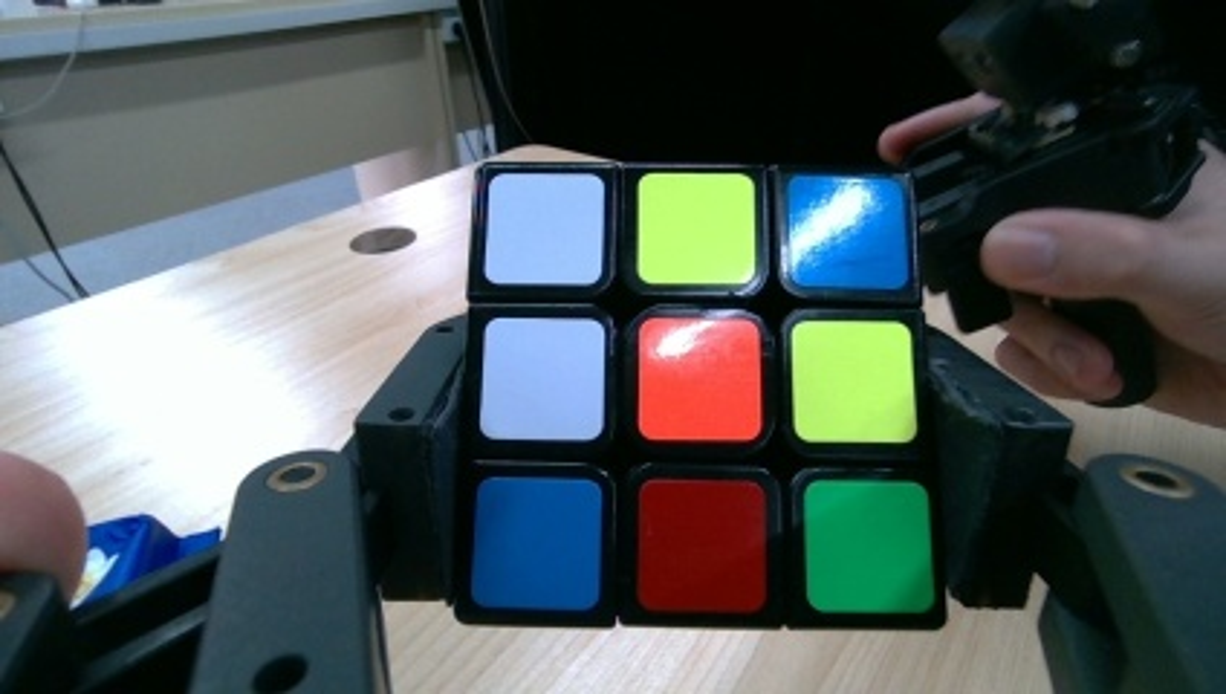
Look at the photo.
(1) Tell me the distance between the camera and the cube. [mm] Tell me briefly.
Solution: Estimated at 83 mm.
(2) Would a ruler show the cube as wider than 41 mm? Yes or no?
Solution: Yes.
